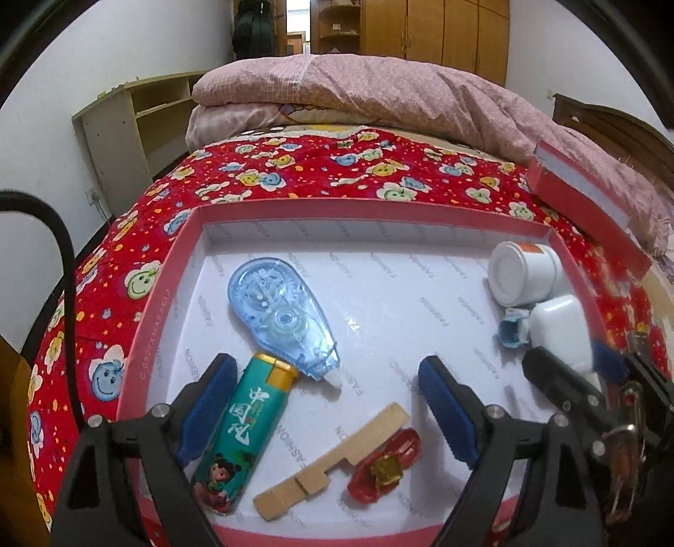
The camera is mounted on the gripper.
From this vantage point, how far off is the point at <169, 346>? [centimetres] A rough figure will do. approximately 12 centimetres
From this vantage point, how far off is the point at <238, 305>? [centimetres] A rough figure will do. approximately 13 centimetres
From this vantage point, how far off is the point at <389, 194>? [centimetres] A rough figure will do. approximately 22 centimetres
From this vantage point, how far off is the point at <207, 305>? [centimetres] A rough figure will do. approximately 14 centimetres
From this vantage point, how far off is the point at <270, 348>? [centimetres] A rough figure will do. approximately 12 centimetres
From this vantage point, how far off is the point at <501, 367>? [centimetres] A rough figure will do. approximately 12 centimetres
